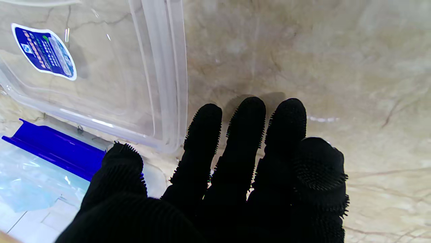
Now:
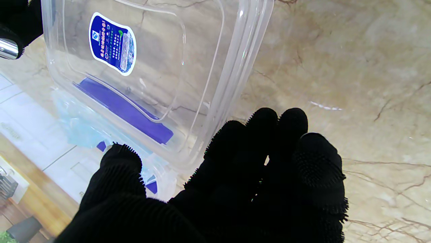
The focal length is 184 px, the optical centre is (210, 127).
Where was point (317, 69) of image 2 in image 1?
[301, 76]
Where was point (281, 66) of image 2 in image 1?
[255, 78]
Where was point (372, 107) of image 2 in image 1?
[378, 111]
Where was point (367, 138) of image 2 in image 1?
[376, 148]
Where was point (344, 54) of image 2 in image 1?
[334, 53]
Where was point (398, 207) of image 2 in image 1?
[419, 214]
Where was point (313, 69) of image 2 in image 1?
[297, 76]
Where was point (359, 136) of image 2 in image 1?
[365, 146]
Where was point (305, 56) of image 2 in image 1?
[284, 61]
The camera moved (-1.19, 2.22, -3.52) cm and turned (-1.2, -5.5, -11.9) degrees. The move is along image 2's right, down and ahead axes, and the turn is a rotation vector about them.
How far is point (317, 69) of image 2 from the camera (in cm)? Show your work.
Same point in image 1: (301, 76)
Lens distortion: small
Without the rotation = (301, 76) rotated by (1.2, 5.5, 11.9) degrees = (334, 92)
Disparity in y = 92 - 69 = 23 px
Pixels from centre = 92 - 127 = -35 px
Depth = (focal length × move down - pixels from centre × move ahead) / disparity = (184 × 2.22 - (-35) × (-3.52)) / 23 = (408.48 - 123.2) / 23 = 285.28 / 23 = 12.4 cm
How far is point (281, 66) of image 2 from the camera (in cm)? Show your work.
Same point in image 1: (255, 78)
Lens distortion: small
Without the rotation = (255, 78) rotated by (1.2, 5.5, 11.9) degrees = (284, 85)
Disparity in y = 85 - 66 = 19 px
Pixels from centre = 85 - 127 = -42 px
Depth = (focal length × move down - pixels from centre × move ahead) / disparity = (184 × 2.22 - (-42) × (-3.52)) / 19 = (408.48 - 147.84) / 19 = 260.64 / 19 = 13.7 cm
